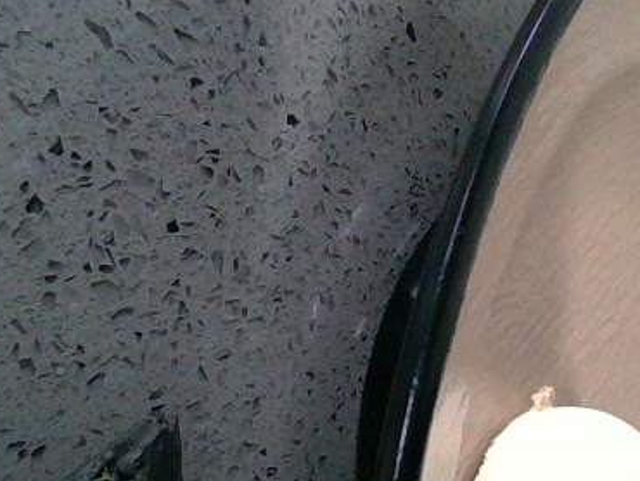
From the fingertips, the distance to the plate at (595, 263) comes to 4 inches.
